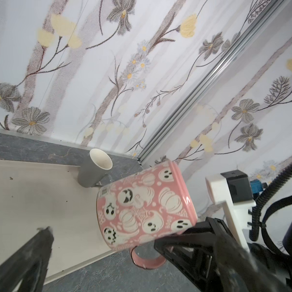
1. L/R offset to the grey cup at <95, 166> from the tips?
Roughly 10.0 cm to the left.
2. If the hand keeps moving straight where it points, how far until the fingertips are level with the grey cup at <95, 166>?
33.0 cm along the approach axis.
